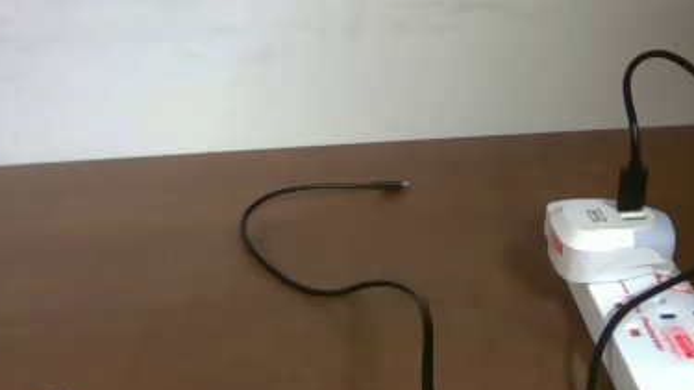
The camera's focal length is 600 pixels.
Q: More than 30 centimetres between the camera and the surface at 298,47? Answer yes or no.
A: yes
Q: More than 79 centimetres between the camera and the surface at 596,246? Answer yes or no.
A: no
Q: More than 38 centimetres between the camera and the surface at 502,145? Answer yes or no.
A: yes
